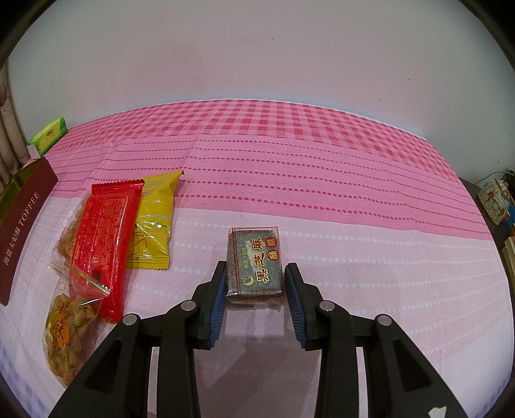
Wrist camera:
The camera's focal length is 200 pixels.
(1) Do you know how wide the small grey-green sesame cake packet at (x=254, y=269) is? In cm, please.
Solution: 3.0 centimeters
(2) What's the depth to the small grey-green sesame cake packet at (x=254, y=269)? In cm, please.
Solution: 10.7 centimeters
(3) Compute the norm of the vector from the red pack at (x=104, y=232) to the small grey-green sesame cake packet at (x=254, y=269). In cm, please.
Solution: 11.2 centimeters
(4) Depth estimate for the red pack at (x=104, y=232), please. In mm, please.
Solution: 114 millimeters
